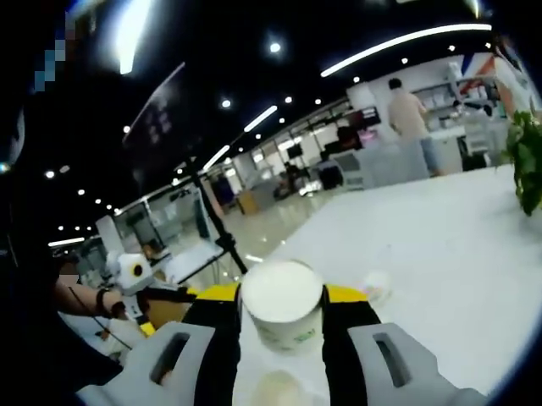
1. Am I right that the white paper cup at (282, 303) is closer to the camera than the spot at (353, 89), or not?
Yes
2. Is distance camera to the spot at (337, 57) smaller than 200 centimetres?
No
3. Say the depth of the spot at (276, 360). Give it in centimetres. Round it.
27 centimetres
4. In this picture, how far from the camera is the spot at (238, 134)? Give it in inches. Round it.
191 inches
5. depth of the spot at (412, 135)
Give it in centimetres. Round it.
159 centimetres
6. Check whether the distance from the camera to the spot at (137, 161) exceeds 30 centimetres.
Yes
